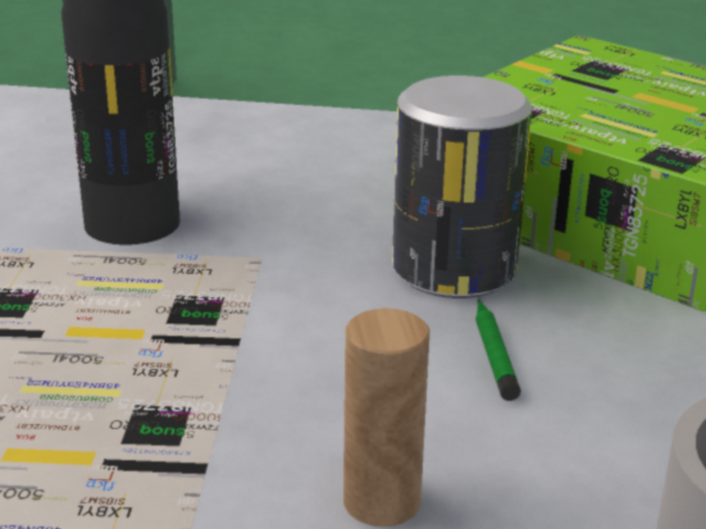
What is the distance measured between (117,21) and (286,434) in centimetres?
25.7

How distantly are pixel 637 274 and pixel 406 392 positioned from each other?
10.18 inches

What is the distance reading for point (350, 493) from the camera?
0.496 metres

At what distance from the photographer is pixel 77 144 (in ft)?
2.293

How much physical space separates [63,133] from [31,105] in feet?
0.221

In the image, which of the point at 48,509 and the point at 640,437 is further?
the point at 640,437

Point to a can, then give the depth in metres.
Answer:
(459, 185), 0.626 metres

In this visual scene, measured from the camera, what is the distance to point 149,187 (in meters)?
0.703

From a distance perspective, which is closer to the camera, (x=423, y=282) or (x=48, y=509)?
(x=48, y=509)

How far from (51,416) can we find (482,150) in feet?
0.844

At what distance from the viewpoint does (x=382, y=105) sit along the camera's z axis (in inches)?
113.23

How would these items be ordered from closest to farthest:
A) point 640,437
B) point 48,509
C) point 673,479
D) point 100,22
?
point 673,479 < point 48,509 < point 640,437 < point 100,22

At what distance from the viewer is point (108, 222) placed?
0.710 m

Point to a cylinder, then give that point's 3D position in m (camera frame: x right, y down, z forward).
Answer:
[385, 415], at (0.013, 0.061, 0.467)

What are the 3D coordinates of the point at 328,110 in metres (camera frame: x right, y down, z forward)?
(-0.019, -0.121, 0.918)

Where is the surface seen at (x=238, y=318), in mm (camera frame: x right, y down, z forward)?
(-63, 30, 643)

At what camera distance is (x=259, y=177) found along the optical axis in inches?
31.73

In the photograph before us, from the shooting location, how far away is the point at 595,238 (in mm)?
685

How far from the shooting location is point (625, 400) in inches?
22.81

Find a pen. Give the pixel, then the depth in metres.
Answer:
[497,354], 0.596 metres
